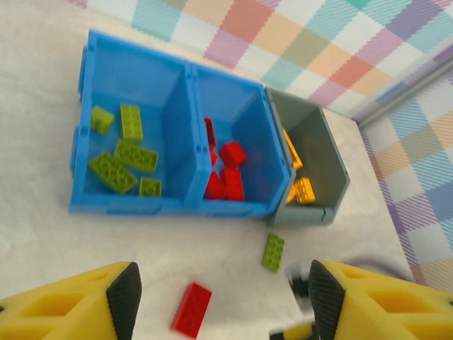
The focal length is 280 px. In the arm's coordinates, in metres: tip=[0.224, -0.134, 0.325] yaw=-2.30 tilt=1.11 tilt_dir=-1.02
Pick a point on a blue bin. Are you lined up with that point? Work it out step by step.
Blue bin: pixel (122, 72)
Spot straight below the gripper: (88, 330)
Offset right in the picture ≈ -0.043 m, ignoring height (the point only appears right of the landing spot because of the viewpoint)
Offset up in the picture ≈ 0.349 m
Picture right, in the arm's axes = (cos(yaw), sin(yaw)) = (cos(-2.30), sin(-2.30)) = (-0.666, -0.746)
Picture up, in the arm's axes = (-sin(yaw), cos(yaw)) = (0.746, -0.666)
Move = offset right × picture right + offset up × picture up = -0.043 × (-0.666, -0.746) + 0.349 × (0.746, -0.666) = (0.289, -0.200) m
Goal = tip + move = (0.224, -0.134) + (0.289, -0.200) = (0.513, -0.334) m
Length of the move = √(0.289² + (-0.200)²) = 0.351 m
Lined up (within 0.02 m)? 0.351 ≥ 0.02, so no
